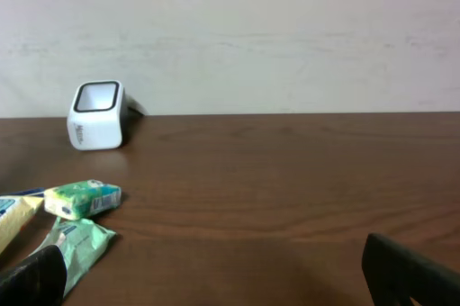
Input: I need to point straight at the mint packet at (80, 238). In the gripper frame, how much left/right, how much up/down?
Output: left 126 millimeters, down 118 millimeters
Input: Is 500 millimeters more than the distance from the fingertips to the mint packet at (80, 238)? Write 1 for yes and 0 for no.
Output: 1
